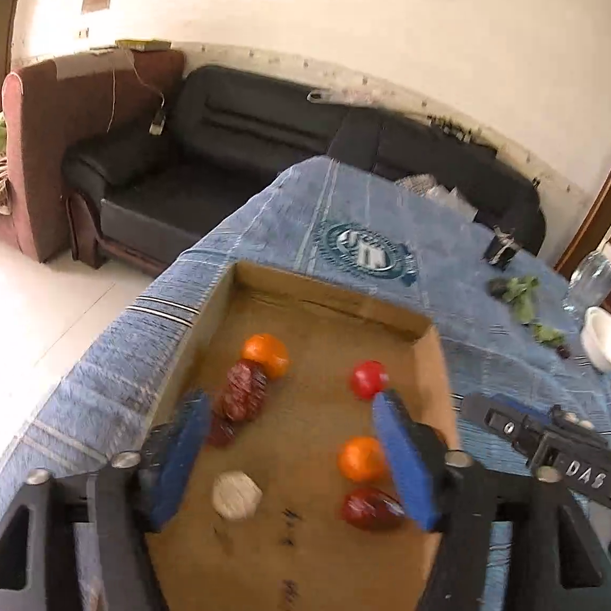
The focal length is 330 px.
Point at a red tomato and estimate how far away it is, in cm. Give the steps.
Pixel: (369, 379)
Endpoints: (353, 391), (384, 366)
Span in pixels = √((384 - 353)² + (391 - 366)²) = 40 px
Real span ≈ 3.3 cm
Distance from the camera = focal length × real span / span in pixels = 330 × 3.3 / 40 = 27.2 cm
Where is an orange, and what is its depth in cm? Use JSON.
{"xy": [361, 458], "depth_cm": 19.7}
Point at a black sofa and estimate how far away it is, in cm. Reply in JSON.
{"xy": [241, 127], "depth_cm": 129.2}
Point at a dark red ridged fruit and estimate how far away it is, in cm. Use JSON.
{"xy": [242, 390], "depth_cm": 21.0}
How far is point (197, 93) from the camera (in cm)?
126.8
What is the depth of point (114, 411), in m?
0.193
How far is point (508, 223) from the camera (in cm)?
118.5
